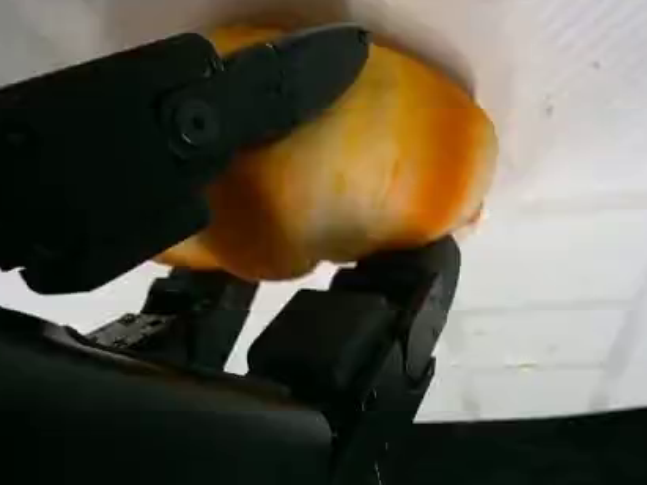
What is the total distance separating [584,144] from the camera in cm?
17.7

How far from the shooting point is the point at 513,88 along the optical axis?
0.16 m

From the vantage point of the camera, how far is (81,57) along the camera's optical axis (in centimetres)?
15.7

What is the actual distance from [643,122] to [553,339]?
0.17m

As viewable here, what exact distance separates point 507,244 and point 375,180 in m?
0.12

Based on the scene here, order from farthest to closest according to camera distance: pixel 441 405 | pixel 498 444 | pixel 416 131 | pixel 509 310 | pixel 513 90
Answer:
pixel 498 444 > pixel 441 405 > pixel 509 310 > pixel 513 90 > pixel 416 131

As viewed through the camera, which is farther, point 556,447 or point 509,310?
point 556,447

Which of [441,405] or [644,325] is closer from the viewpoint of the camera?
[644,325]

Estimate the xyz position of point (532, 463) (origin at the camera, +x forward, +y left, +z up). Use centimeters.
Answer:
(60.3, -21.0, -22.2)

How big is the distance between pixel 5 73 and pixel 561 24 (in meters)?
0.14

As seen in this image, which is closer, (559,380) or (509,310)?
(509,310)

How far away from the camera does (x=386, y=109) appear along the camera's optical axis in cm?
12.5

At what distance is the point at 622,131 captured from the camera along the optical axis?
0.17 metres

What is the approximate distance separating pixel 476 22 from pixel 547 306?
0.560 feet

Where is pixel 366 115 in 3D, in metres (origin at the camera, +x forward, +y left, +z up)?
(0.123, -0.008, 0.025)

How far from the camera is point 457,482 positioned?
60.6 cm

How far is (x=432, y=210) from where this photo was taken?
0.13 metres

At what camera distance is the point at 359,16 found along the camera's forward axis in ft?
0.47

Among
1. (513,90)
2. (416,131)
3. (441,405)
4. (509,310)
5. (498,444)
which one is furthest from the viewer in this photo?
(498,444)

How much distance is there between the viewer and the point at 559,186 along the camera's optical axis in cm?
19.7

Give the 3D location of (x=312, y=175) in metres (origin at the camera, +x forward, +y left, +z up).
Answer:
(0.121, 0.002, 0.013)

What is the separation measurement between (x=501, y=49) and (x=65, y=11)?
103 millimetres

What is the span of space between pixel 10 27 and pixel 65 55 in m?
0.01
